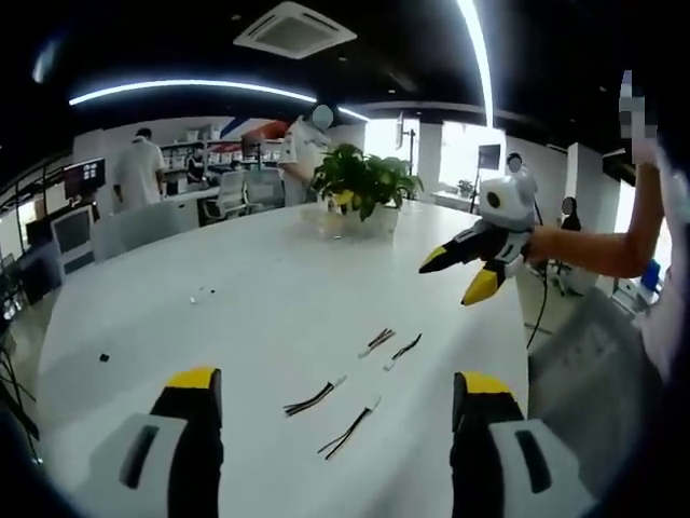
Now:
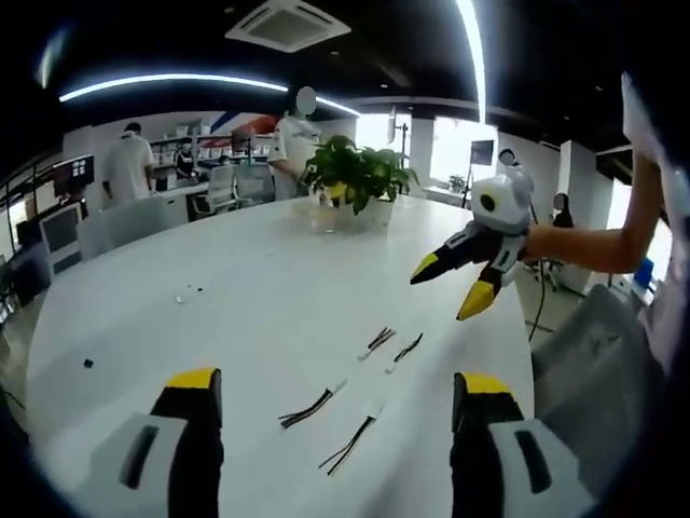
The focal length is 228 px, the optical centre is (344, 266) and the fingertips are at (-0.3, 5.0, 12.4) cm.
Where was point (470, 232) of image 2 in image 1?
[478, 229]
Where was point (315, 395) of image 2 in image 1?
[317, 387]
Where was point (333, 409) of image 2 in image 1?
[333, 401]
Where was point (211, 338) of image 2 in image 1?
[220, 336]
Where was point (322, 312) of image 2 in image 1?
[327, 314]
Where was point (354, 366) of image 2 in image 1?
[354, 363]
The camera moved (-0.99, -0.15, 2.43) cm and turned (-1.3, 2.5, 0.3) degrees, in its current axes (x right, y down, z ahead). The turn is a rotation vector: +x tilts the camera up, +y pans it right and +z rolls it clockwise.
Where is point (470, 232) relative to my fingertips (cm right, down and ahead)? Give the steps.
Match in image 1: (478, 229)
Lens distortion: too large to triangulate
Estimated depth ~ 27.0 cm
Right of the camera ~ 16.9 cm
Down from the camera ~ -4.6 cm
From the fingertips = (right, down, depth) - fingertips = (16.9, -4.6, 27.0) - (-0.3, 5.0, 12.4) = (17.2, -9.6, 14.6) cm
If I closed now, would that point be between the fingertips? no
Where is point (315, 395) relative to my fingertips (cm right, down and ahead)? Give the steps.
Match in image 1: (317, 387)
Lens distortion: too large to triangulate
Estimated depth ~ 21.8 cm
Right of the camera ~ -3.2 cm
Down from the camera ~ 13.9 cm
From the fingertips = (right, down, depth) - fingertips = (-3.2, 13.9, 21.8) - (-0.3, 5.0, 12.4) = (-2.9, 8.9, 9.4) cm
If I closed now, would that point be between the fingertips? no
